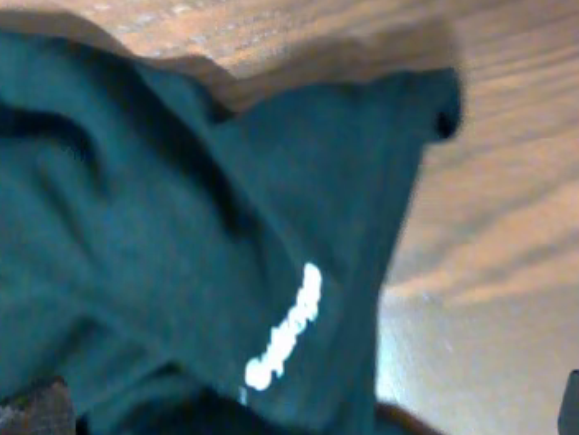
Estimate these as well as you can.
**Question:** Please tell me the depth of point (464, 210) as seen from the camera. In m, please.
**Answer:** 0.209 m

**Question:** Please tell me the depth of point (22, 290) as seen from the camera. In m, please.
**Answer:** 0.224 m

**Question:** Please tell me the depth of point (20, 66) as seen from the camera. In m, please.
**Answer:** 0.206 m

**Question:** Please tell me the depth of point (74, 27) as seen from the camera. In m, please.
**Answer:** 0.204 m

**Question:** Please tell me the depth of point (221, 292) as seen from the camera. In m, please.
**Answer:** 0.216 m

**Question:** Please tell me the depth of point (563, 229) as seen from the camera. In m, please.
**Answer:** 0.208 m

